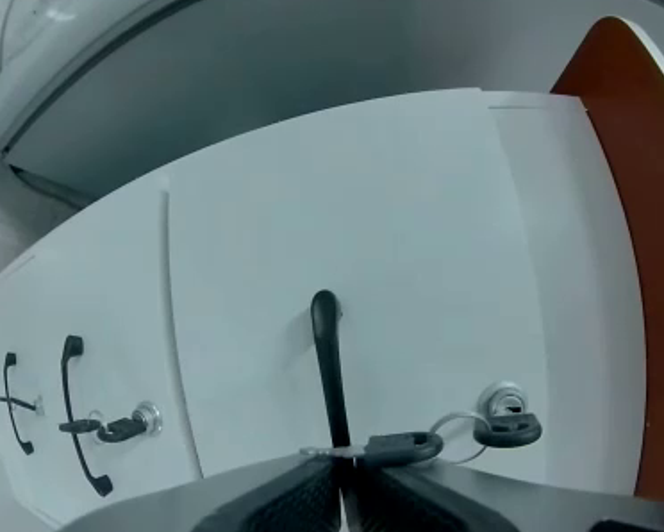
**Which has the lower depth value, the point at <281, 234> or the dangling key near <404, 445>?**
the dangling key near <404, 445>

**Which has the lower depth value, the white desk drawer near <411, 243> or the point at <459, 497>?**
the point at <459, 497>

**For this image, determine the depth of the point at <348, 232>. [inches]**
5.1in

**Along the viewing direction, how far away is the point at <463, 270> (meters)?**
0.117m

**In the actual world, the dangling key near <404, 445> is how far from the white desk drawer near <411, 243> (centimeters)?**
8.7cm

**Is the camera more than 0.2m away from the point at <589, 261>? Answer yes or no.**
no

